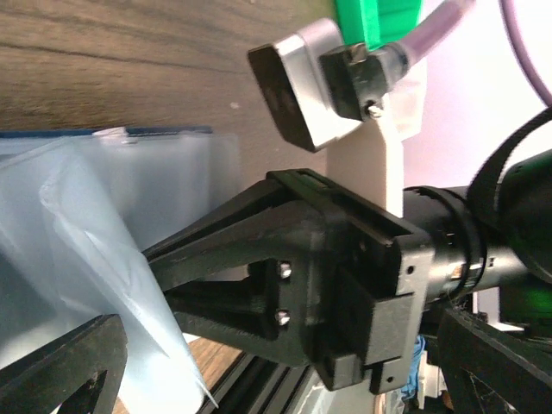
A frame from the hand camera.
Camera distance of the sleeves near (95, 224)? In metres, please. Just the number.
0.100
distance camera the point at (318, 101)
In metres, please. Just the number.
0.114
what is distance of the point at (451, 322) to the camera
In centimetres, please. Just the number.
8.8
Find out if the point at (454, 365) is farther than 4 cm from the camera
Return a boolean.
True
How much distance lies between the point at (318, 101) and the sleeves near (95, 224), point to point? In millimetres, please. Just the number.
81
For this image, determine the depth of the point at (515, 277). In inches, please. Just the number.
6.4
